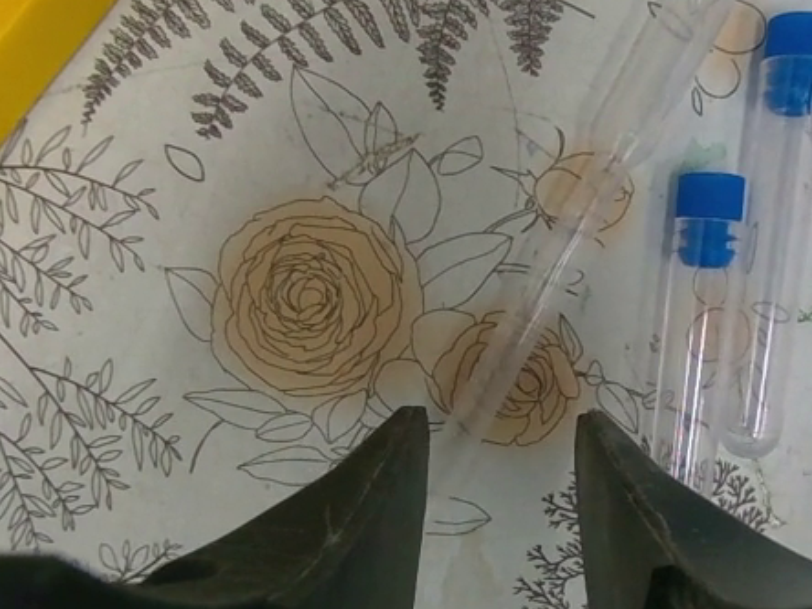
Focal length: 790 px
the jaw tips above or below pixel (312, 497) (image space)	above
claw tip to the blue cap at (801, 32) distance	9.2 centimetres
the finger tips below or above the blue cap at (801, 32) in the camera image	below
